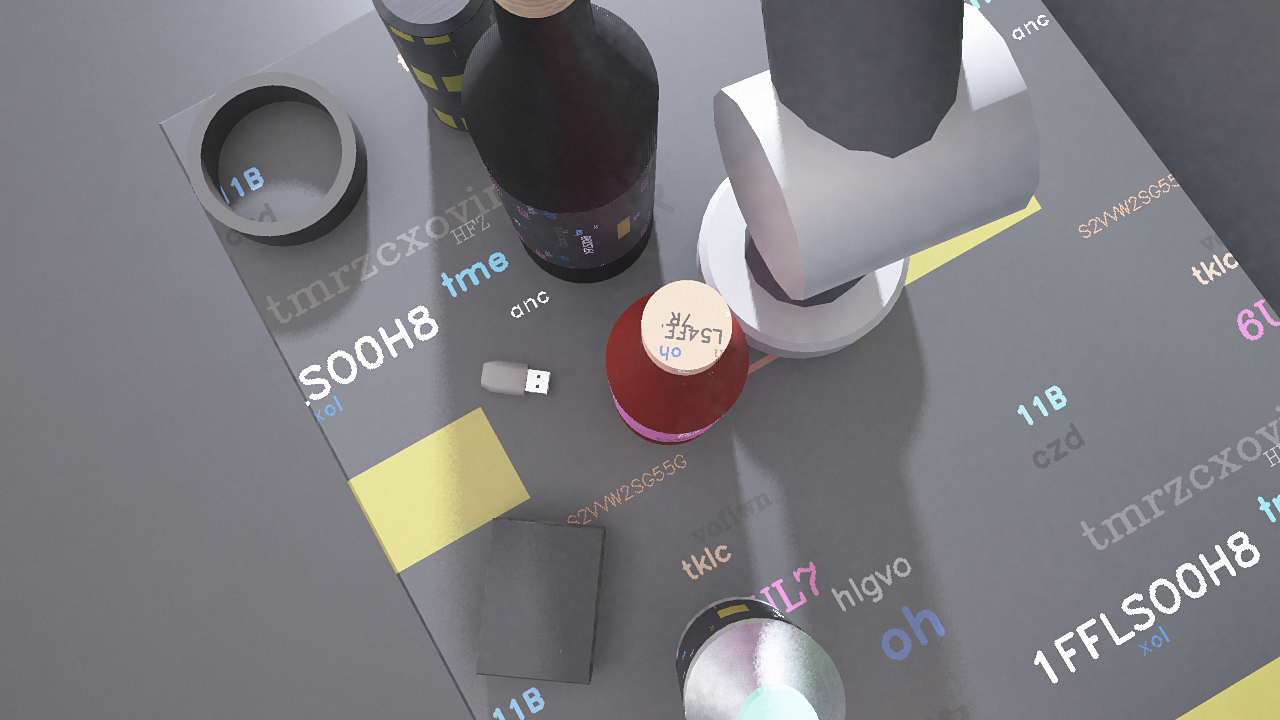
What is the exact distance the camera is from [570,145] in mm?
386

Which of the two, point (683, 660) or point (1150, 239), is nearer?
point (683, 660)

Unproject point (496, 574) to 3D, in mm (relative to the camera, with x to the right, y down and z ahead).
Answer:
(-72, 108, 539)

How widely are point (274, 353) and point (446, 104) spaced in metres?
0.89

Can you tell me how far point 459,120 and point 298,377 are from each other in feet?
0.54

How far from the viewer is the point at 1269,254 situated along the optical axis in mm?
301

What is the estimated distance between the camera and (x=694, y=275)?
1.940 ft

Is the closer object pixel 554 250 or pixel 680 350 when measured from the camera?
pixel 680 350

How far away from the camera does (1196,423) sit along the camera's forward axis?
1.907 feet

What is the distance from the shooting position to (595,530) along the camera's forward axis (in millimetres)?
541

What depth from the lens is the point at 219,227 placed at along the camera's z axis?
595 mm

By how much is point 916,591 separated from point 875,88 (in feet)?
1.05

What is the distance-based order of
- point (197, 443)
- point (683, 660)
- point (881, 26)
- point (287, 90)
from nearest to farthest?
1. point (881, 26)
2. point (683, 660)
3. point (287, 90)
4. point (197, 443)

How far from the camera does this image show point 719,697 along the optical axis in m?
0.43

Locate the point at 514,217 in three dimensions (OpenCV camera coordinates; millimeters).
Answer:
(-58, -65, 492)

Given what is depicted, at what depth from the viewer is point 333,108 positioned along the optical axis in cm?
57.8

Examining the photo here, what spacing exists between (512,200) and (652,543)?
215mm
